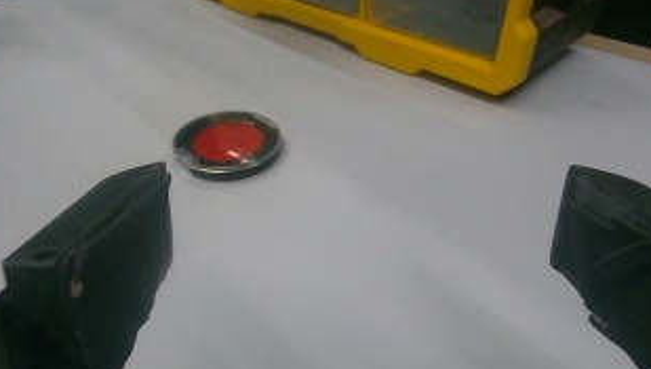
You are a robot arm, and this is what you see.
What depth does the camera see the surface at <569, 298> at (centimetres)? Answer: approximately 18.8 cm
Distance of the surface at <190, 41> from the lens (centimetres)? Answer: approximately 40.0 cm
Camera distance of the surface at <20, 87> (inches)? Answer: approximately 12.8 in
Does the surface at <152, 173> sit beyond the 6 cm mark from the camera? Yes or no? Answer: yes
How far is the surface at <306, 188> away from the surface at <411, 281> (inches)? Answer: approximately 3.0 in
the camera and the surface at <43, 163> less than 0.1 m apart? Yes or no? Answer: no
